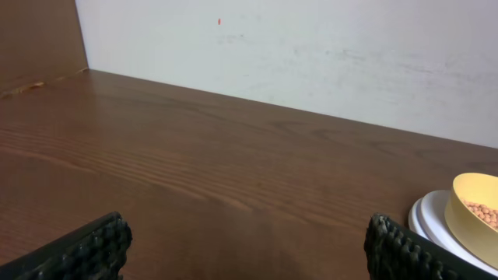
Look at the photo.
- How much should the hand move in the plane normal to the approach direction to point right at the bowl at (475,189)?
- right by 27.6 cm, down by 11.8 cm
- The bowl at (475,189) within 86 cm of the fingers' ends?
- yes
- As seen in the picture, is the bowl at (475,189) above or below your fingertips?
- above
